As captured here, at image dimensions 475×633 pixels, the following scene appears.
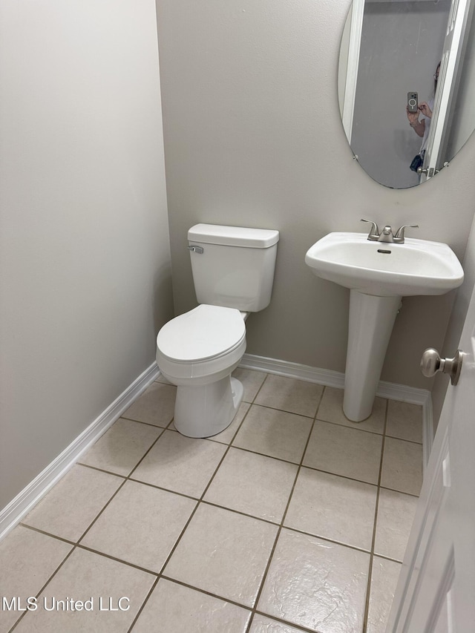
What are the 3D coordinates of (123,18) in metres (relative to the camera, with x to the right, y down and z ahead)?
(-0.43, -1.13, 1.62)

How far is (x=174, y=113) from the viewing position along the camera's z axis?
195 cm

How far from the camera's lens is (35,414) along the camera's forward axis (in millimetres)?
1479

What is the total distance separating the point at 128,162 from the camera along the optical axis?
179 cm

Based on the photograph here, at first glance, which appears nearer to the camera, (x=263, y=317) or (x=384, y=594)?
(x=384, y=594)

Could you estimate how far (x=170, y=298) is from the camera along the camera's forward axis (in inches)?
91.2

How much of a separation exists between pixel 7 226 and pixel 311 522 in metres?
1.35

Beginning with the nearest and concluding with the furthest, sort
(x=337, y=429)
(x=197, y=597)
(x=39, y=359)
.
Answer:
(x=197, y=597), (x=39, y=359), (x=337, y=429)

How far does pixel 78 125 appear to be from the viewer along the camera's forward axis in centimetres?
147

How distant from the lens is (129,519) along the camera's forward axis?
1.46m

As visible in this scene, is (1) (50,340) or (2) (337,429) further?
(2) (337,429)

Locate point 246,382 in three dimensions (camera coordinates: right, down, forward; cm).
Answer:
(4, 34, 221)

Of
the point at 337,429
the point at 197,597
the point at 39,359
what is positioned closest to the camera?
the point at 197,597

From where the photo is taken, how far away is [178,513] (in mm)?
1490

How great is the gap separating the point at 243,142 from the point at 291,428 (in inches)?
50.5

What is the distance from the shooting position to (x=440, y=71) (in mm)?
1560

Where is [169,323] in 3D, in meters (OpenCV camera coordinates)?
(-0.29, 0.03, 1.83)

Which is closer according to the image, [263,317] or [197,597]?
[197,597]

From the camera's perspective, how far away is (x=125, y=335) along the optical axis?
1.93m

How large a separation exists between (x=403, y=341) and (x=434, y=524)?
4.54 ft

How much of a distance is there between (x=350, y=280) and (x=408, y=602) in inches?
38.5

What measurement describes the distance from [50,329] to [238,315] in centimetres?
77

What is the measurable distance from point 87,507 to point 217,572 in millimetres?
523
